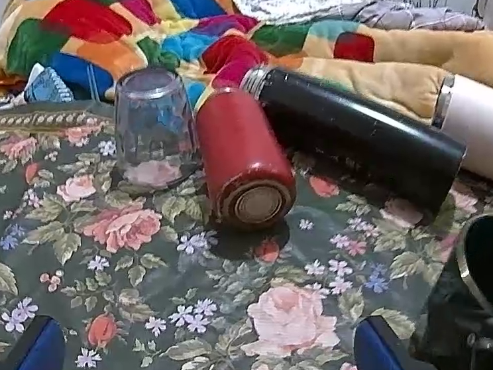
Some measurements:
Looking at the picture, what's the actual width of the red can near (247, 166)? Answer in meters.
0.055 m.
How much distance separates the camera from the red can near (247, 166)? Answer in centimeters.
25.3 cm.
